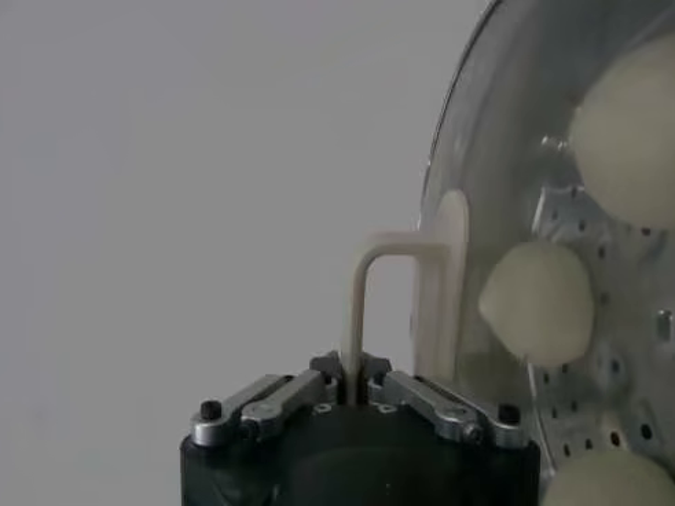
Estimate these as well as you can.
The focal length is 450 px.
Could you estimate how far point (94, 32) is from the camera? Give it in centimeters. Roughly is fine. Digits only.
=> 43
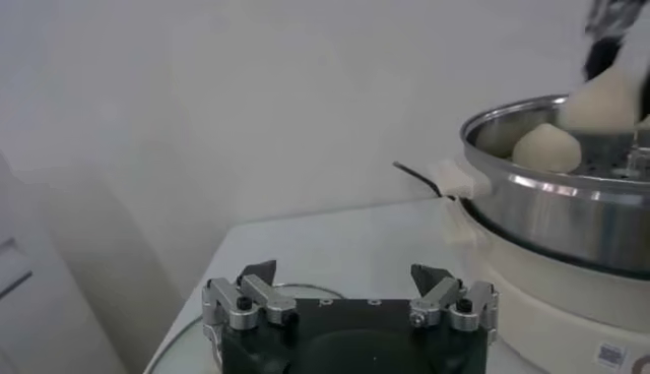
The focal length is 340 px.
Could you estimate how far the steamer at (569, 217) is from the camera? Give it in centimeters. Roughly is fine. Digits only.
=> 25
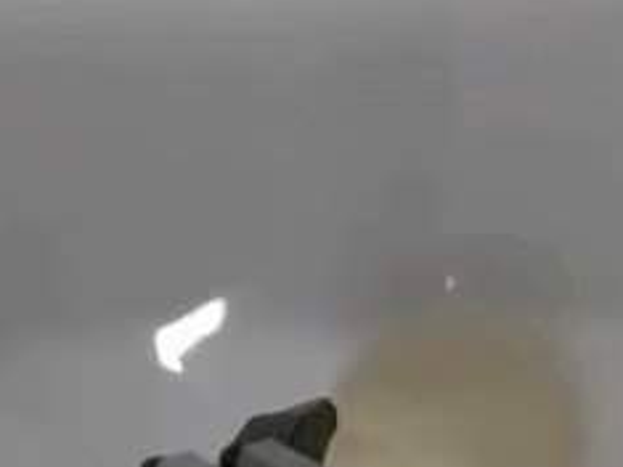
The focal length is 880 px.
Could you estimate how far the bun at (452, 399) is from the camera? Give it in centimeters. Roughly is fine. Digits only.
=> 28
